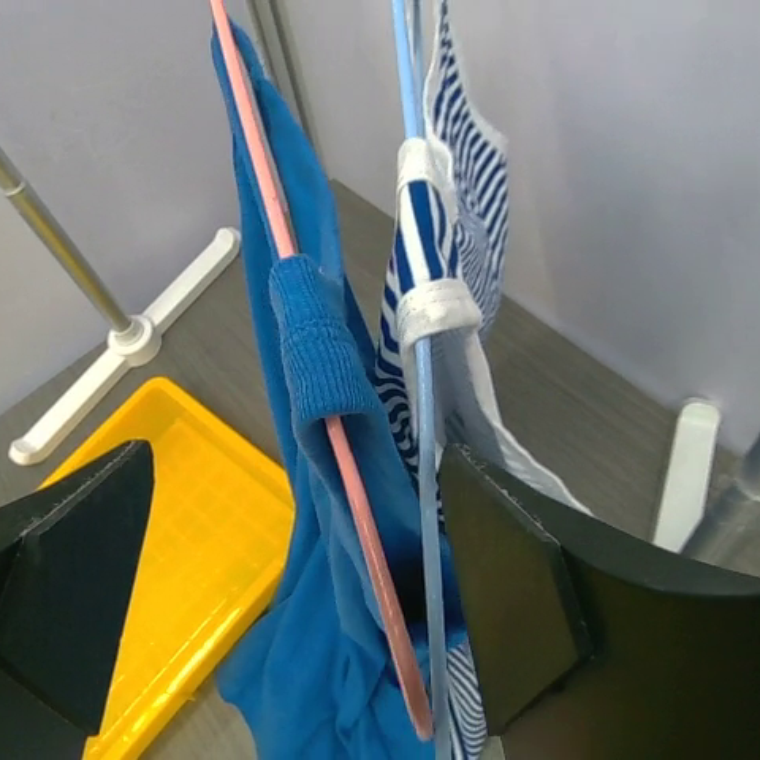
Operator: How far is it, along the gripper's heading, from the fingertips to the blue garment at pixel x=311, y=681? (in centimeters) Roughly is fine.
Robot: 4 cm
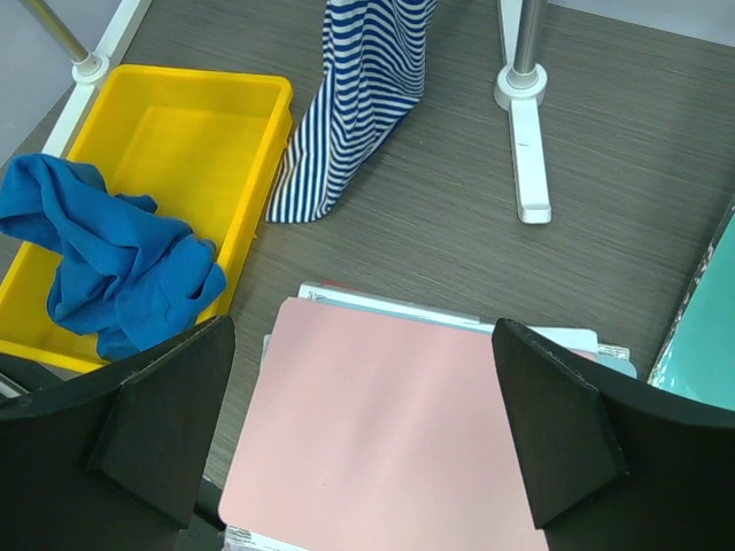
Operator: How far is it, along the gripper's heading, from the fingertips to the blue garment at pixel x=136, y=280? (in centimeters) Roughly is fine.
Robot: 21 cm
